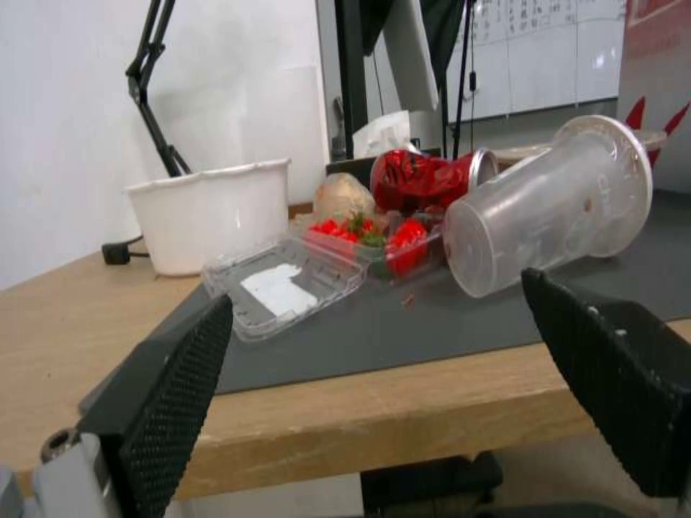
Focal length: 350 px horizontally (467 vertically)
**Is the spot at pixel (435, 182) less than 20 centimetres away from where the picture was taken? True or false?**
false

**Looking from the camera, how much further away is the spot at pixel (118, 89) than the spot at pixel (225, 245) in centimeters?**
approximately 32.1 centimetres

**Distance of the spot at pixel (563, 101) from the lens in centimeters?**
approximately 249.8 centimetres

